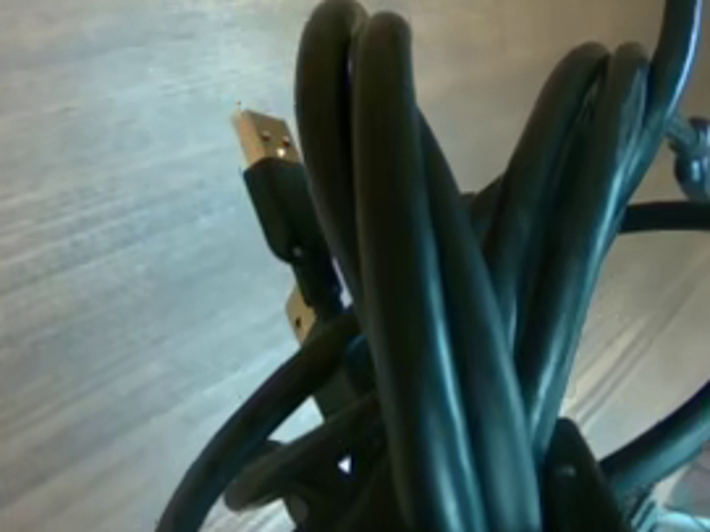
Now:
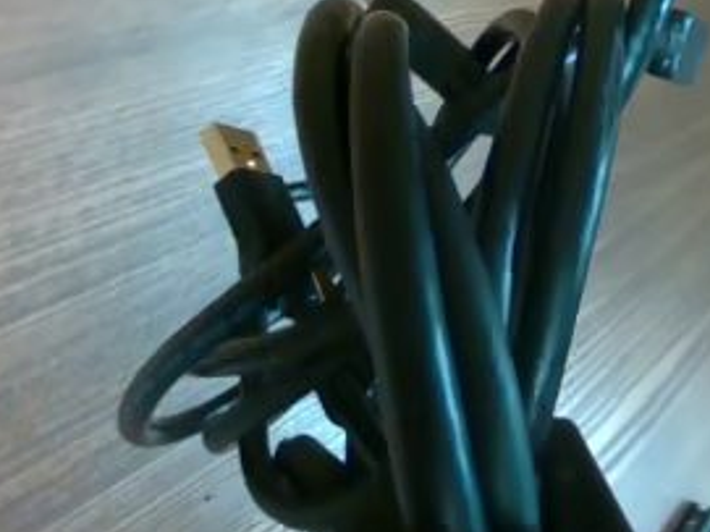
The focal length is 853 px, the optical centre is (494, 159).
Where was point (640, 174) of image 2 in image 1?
hidden
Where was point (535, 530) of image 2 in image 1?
on the gripper
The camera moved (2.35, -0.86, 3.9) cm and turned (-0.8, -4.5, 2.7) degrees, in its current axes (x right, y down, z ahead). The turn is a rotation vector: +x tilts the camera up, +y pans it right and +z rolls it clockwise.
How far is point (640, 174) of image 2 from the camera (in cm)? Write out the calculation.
In image 1: hidden, so can't triangulate
Estimated depth ≈ 56.1 cm
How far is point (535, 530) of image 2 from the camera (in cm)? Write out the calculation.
In image 1: it moves with the camera, so can't triangulate
Estimated depth ≈ 6.7 cm
